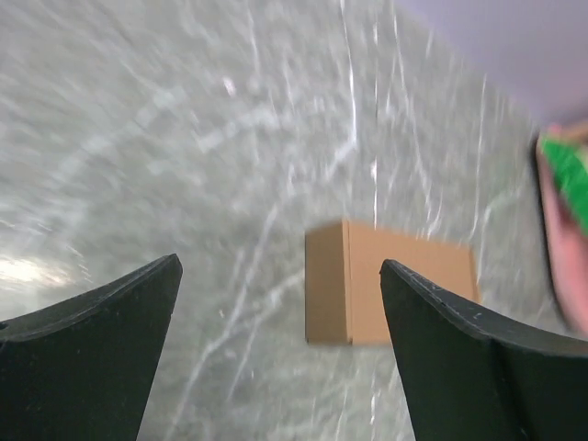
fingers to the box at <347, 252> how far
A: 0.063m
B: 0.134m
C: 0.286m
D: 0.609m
B
